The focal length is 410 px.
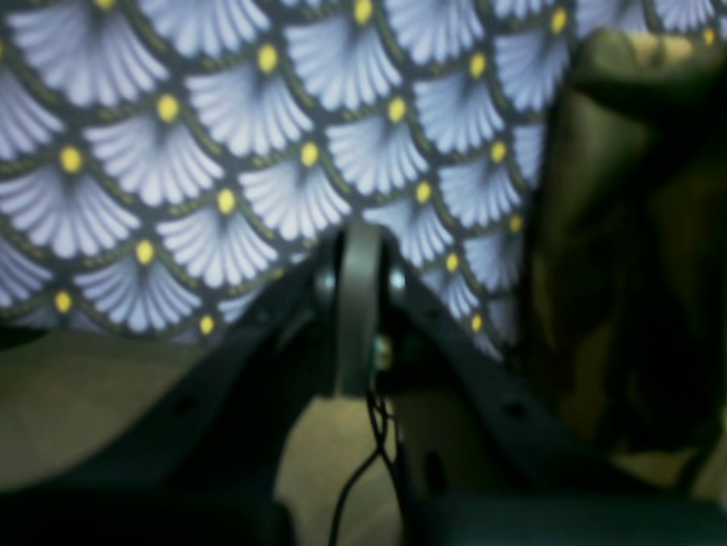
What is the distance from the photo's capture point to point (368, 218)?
0.429 ft

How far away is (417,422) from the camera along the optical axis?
0.09 m

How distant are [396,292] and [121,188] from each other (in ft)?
0.26

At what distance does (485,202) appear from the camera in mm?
140

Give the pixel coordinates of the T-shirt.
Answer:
(688, 228)

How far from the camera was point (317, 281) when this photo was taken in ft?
0.32

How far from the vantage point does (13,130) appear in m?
0.10

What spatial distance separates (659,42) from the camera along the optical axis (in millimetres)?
128

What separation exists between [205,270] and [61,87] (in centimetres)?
5.7

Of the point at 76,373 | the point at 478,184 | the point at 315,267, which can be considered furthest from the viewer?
the point at 76,373

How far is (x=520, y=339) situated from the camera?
0.17 meters

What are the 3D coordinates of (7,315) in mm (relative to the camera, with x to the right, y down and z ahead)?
(-100, 12, 110)

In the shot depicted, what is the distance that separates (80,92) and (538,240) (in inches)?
5.74

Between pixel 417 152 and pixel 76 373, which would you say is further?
pixel 76 373

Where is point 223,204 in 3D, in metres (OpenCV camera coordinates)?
(-0.041, -0.020, 0.118)

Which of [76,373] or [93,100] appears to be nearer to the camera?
[93,100]

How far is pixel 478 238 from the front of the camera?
0.476ft

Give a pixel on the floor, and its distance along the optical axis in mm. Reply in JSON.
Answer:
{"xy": [45, 410], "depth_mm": 847}

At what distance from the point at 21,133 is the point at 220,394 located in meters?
0.09
